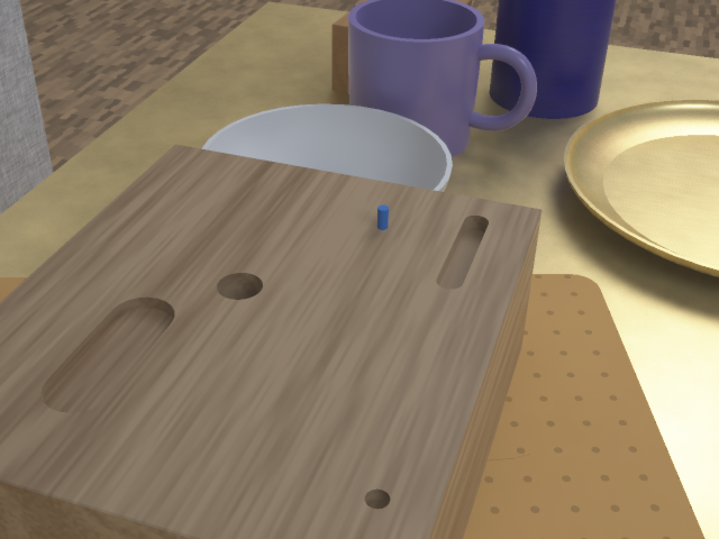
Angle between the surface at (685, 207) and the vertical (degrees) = 90
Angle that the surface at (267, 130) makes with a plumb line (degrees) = 25
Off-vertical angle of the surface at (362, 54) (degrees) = 1
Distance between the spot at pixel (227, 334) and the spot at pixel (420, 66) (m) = 0.29
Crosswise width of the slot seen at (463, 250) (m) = 0.01
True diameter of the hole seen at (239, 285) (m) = 0.02
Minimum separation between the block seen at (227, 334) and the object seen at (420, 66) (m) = 0.16
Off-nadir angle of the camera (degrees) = 55
